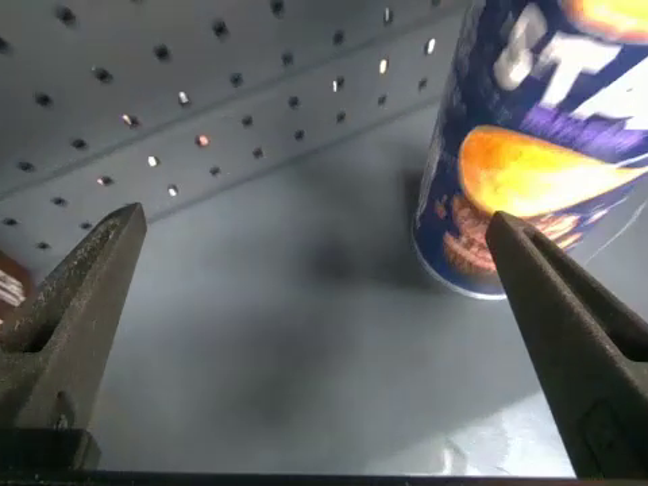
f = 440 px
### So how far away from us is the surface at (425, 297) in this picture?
Depth: 20.7 cm.

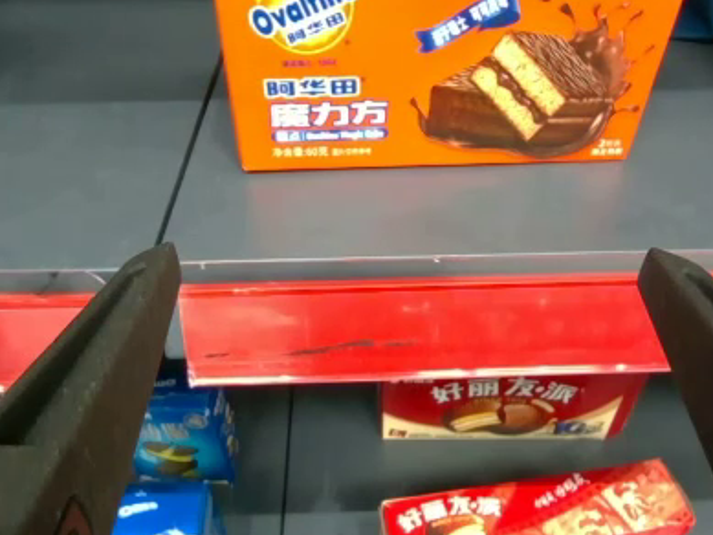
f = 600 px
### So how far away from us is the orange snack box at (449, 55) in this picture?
Depth: 24.5 cm.

